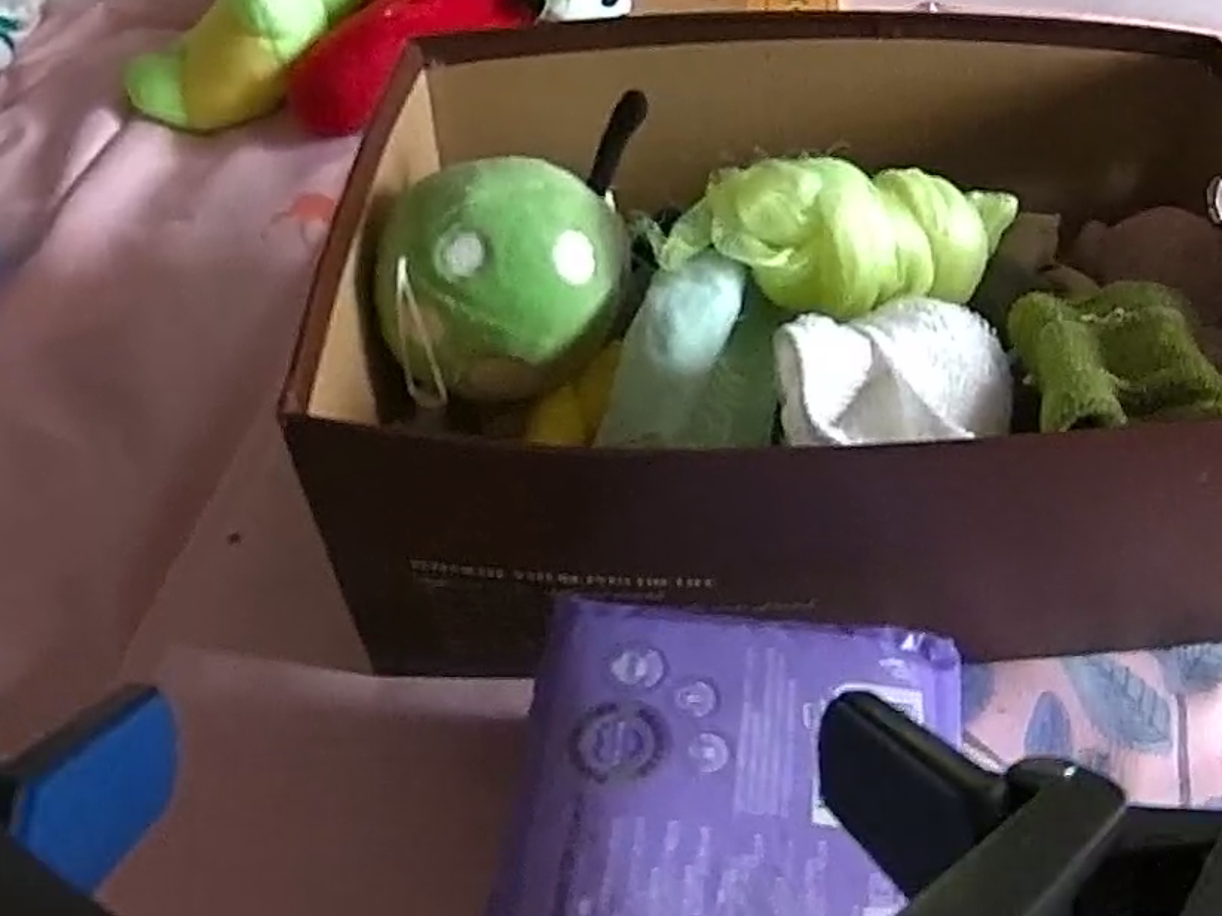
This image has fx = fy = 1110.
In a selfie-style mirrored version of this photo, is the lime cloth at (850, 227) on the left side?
Yes
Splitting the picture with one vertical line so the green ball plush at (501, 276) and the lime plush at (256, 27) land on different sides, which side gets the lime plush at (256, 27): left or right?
Left
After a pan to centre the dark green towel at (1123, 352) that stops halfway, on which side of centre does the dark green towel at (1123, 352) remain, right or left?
Right
